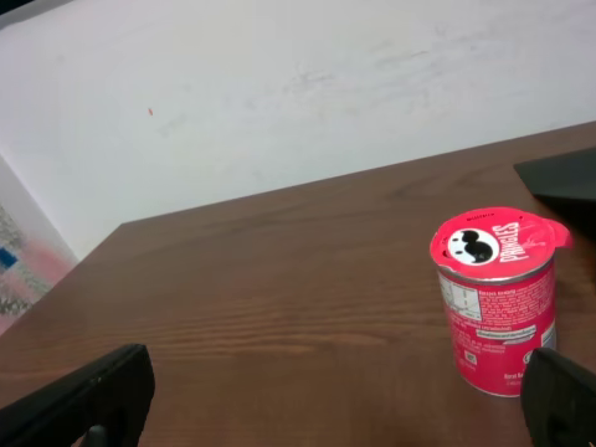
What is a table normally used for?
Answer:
Putting things on, eating or working at.
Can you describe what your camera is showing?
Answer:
I see a small red Pringles can standing on a dark brown wooden surface in front of a white wall, with black gripper fingers at the lower edges and a dark object at the right.
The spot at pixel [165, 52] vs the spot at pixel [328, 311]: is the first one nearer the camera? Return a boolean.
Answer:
False
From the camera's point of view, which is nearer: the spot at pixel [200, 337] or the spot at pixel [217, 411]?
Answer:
spot at pixel [217, 411]
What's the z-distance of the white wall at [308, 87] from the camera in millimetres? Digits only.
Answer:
605
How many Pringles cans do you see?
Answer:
There is one Pringles can.
